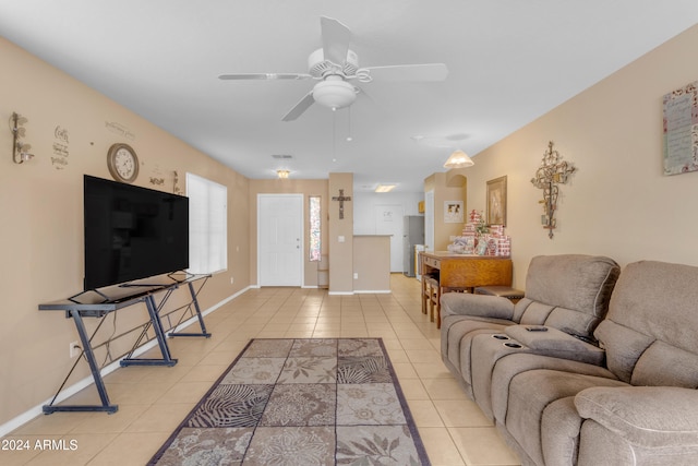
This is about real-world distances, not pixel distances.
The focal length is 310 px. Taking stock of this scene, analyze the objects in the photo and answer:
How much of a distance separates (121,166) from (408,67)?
268cm

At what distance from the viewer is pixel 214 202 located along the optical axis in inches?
202

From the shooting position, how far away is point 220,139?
3914 mm

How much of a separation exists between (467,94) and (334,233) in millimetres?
3952

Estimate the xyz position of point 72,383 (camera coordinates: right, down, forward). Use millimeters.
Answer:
(-2099, 1143, 2381)

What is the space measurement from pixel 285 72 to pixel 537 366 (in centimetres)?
250

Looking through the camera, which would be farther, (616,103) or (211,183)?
(211,183)

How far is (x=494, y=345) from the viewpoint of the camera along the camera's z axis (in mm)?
1933

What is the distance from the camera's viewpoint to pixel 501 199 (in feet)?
13.0

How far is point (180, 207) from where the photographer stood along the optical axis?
3348 mm

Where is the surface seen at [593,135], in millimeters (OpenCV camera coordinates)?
(1972, -782, 2525)

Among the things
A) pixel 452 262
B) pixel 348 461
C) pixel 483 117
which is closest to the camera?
pixel 348 461

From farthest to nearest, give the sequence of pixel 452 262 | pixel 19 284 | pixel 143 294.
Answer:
1. pixel 452 262
2. pixel 143 294
3. pixel 19 284

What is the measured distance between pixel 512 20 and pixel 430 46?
460mm

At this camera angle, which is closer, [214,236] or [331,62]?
[331,62]

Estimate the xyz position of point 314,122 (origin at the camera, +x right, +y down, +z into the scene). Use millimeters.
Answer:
(-365, -1172, 3336)

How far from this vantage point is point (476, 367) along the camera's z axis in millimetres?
2035

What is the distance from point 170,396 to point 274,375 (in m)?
0.78

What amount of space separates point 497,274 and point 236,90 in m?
3.40

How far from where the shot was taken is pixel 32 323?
206 cm

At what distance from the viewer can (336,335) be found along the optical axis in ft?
12.2

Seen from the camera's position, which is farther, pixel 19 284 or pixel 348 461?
pixel 19 284

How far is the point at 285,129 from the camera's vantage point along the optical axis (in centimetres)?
354
